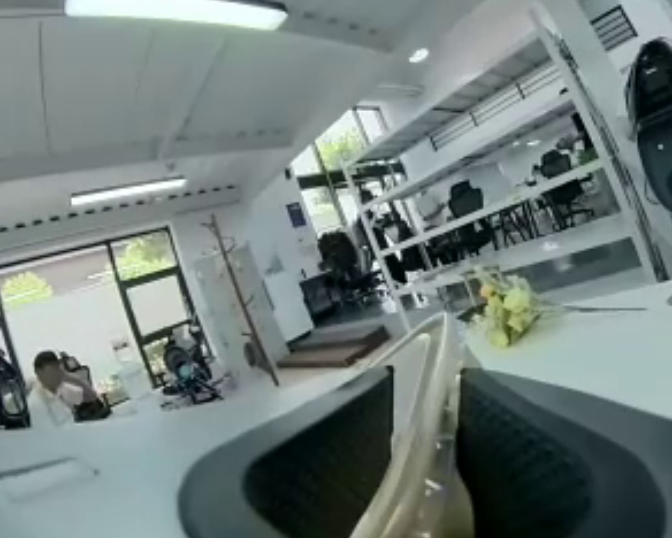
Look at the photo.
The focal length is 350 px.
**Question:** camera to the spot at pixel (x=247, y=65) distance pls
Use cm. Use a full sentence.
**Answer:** From where the picture was taken, the spot at pixel (x=247, y=65) is about 262.4 cm away.

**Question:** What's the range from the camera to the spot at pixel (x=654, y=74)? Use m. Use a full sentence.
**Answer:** The distance from the camera to the spot at pixel (x=654, y=74) is 0.904 m.

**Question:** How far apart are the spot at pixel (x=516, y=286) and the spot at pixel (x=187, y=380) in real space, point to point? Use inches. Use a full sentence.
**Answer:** Between the spot at pixel (x=516, y=286) and the spot at pixel (x=187, y=380), the distance is 168.8 in.

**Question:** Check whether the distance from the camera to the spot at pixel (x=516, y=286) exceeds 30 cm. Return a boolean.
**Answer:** true

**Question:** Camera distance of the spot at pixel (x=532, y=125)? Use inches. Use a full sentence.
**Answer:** In camera coordinates, the spot at pixel (x=532, y=125) has a depth of 75.1 in.

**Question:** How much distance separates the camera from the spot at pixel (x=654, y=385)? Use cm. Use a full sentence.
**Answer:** From where the picture was taken, the spot at pixel (x=654, y=385) is about 30.0 cm away.

